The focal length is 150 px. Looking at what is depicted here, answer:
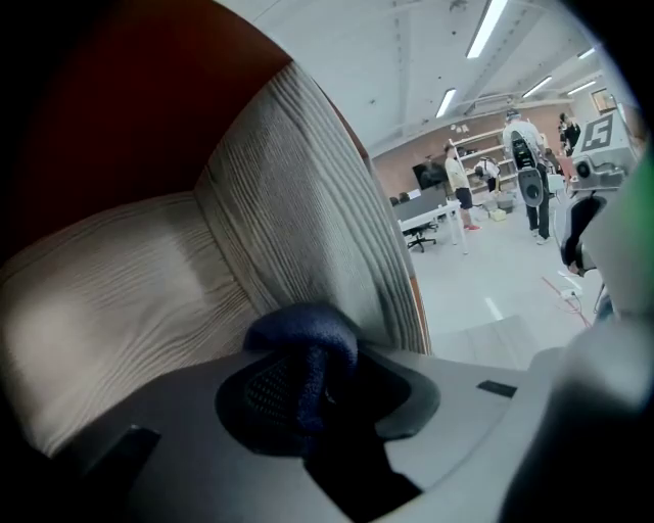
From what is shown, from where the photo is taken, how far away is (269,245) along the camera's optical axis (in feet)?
0.32

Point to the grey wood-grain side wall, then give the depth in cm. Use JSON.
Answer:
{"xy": [297, 195], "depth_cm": 7.6}

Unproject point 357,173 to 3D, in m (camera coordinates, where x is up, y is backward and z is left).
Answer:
(0.040, -0.062, -0.013)

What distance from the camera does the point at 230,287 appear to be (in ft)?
0.41

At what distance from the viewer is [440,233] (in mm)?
2925

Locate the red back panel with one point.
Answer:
(124, 93)

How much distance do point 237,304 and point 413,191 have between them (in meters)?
4.75

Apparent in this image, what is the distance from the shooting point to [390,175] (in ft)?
12.22

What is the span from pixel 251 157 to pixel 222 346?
0.458ft

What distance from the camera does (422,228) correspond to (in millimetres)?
2916

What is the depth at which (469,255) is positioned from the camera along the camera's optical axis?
1.76 meters

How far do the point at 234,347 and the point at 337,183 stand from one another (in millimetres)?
144

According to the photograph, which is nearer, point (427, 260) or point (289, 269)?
point (289, 269)

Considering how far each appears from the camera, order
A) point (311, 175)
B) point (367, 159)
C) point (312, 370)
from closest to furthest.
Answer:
point (311, 175) < point (312, 370) < point (367, 159)

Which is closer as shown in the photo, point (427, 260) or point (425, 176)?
point (427, 260)

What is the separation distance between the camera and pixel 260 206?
89 millimetres

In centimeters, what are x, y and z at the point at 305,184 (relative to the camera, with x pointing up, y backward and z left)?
(4.0, -7.2, 1.1)

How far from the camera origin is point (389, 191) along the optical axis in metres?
3.90

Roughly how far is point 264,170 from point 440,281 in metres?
2.15
